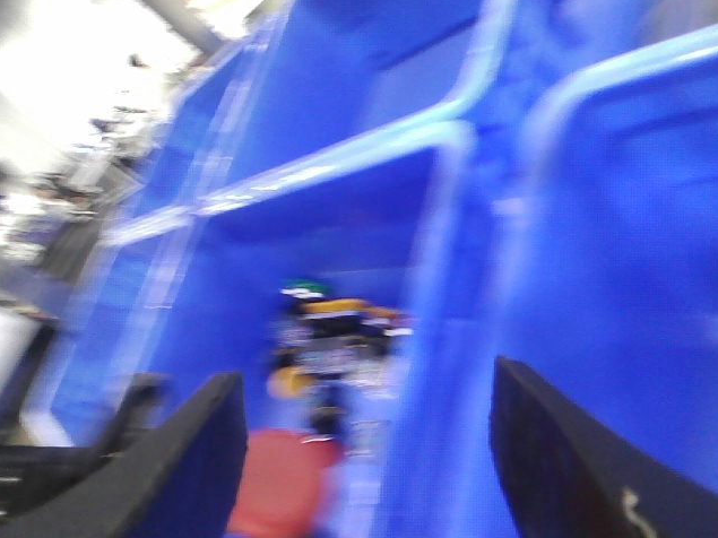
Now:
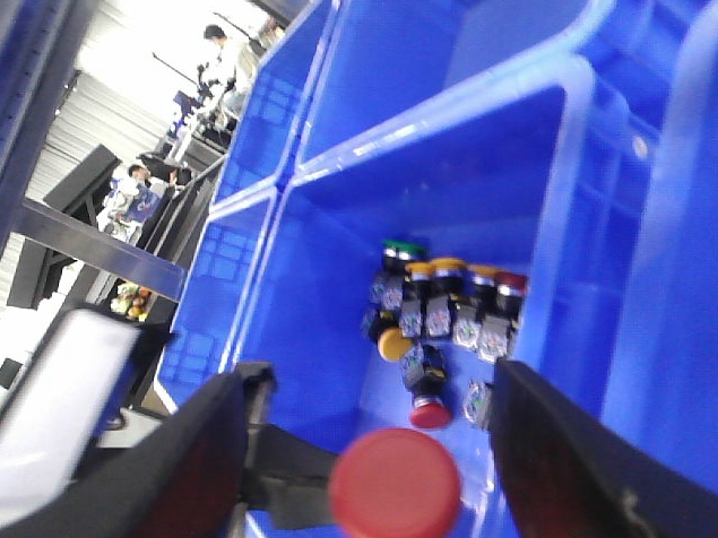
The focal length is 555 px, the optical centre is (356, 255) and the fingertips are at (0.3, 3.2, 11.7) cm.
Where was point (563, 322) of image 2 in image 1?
[436, 352]
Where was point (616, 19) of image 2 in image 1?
[498, 93]
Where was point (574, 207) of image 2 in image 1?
[448, 253]
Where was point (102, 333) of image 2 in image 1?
out of view
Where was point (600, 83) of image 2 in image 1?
[483, 146]
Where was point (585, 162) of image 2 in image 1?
[461, 215]
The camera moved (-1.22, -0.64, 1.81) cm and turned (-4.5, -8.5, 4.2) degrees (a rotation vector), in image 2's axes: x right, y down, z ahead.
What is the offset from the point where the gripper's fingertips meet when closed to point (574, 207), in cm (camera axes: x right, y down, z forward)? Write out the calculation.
Same point in image 1: (448, 253)
Lens distortion: small
With the camera's turn undone = (448, 253) rotated by (4.5, 8.5, -4.2) degrees = (534, 198)
Parallax in x = 534 - 574 = -40 px
Pixels from centre = 534 - 356 = 178 px
Depth = (focal length * move right - pixels from centre * move ahead) / parallax = (555 * (-1.22) - 178 * 1.81) / (-40) = (-677.1 - 322.18) / (-40) = -999.28 / (-40) = 25.0 cm
Right of the camera = (x - centre x) * depth / focal length = (574 - 356) * 25.0 / 555 = 9.8 cm
Down from the camera = (y - centre y) * depth / focal length = (207 - 255) * 25.0 / 555 = -2.2 cm
Offset = (right, down, depth) - fingertips = (9.8, -2.2, 25.0) - (0.3, 3.2, 11.7) = (9.5, -5.4, 13.3) cm
Would the fingertips close on that exact spot? no
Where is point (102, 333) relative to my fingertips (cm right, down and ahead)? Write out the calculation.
Same point in image 1: out of view, so can't triangulate
Estimated depth ~ 20.3 cm
Right of the camera = (x - centre x) * depth / focal length = (102 - 356) * 20.3 / 555 = -9.3 cm
Down from the camera = (y - centre y) * depth / focal length = (333 - 255) * 20.3 / 555 = 2.9 cm
Offset = (right, down, depth) - fingertips = (-9.3, 2.9, 20.3) - (0.3, 3.2, 11.7) = (-9.6, -0.3, 8.6) cm
Would the fingertips close on that exact spot? no
